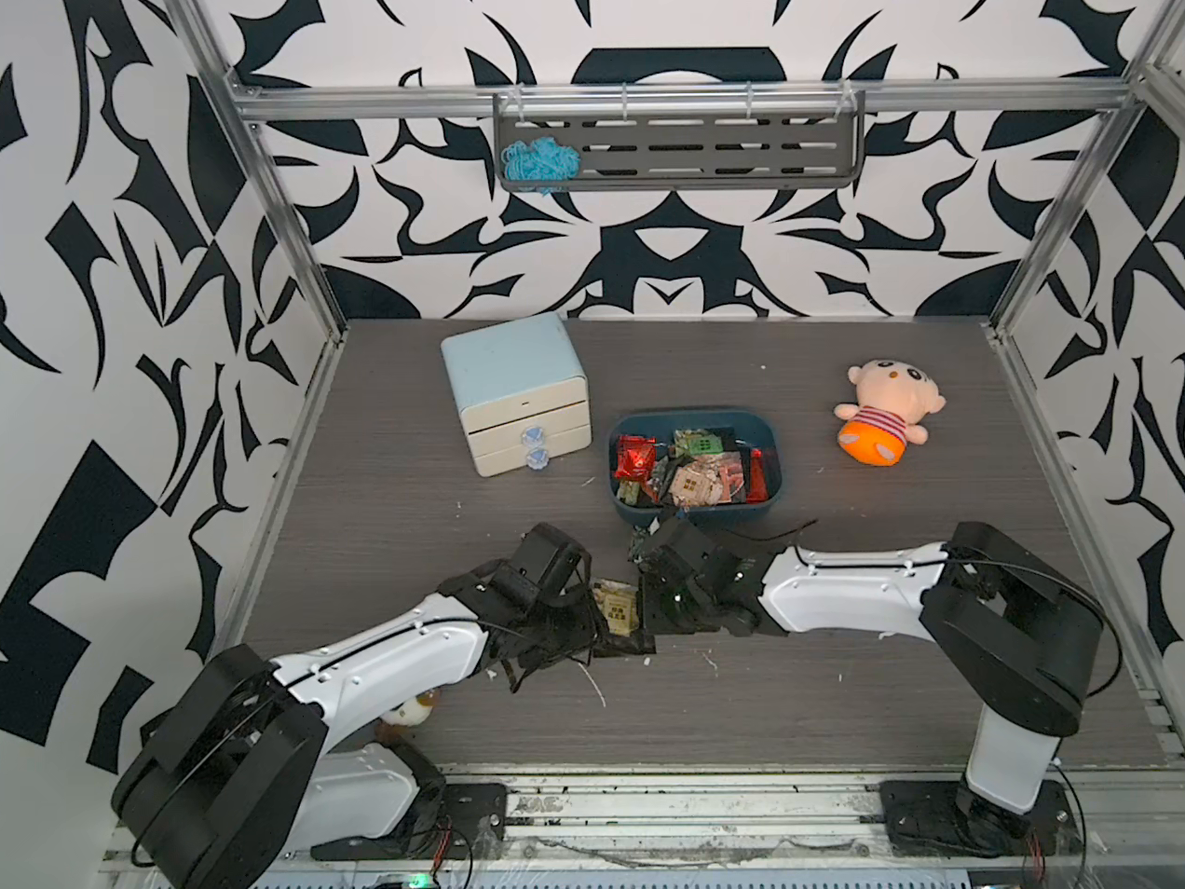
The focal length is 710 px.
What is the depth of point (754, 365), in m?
1.16
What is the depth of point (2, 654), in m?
0.62
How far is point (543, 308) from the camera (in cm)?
125.1
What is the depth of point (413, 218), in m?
1.11
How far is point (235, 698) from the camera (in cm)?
46.7
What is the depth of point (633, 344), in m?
1.25
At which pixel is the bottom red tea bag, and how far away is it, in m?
(756, 494), 0.985 m
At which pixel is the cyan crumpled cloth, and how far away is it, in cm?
(539, 164), 92.1 cm
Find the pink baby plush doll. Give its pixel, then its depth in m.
(894, 398), 1.025 m
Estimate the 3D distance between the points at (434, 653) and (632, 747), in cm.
35.0
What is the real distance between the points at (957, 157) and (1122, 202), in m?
0.23
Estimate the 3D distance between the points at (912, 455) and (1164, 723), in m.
0.42
